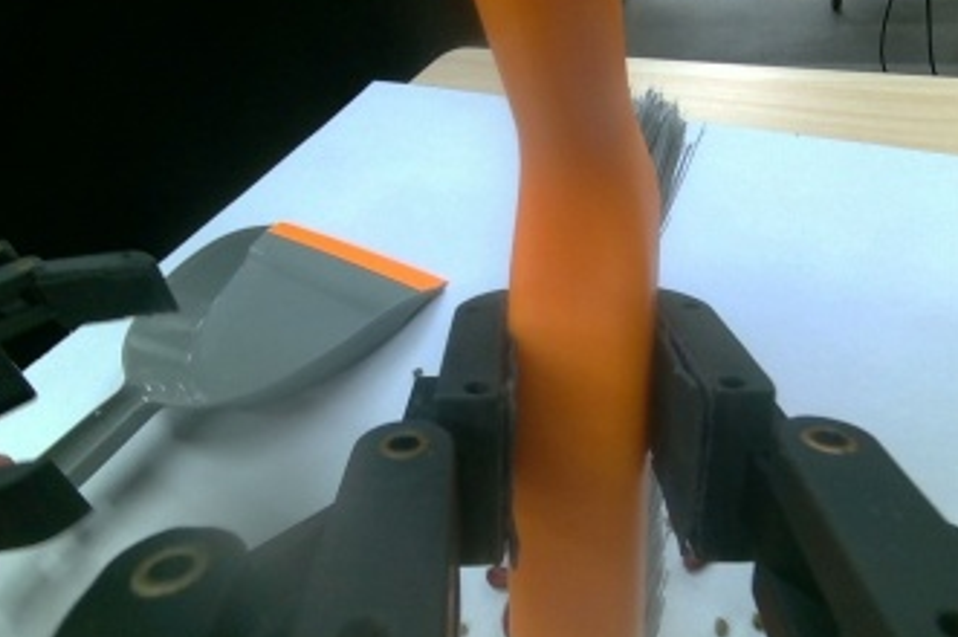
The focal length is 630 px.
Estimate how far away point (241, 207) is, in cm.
51.1
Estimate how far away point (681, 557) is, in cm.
23.0
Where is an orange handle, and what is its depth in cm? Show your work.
Pixel: (583, 285)
Edges: (511, 306), (652, 296)
Size in pixels = √((652 − 511)² + (306 − 296)²) = 141 px
Physical size ≈ 2.0 cm
Depth = focal length × physical size ÷ size in pixels = 630 × 2.0 ÷ 141 = 8.9 cm
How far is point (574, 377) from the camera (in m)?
0.087
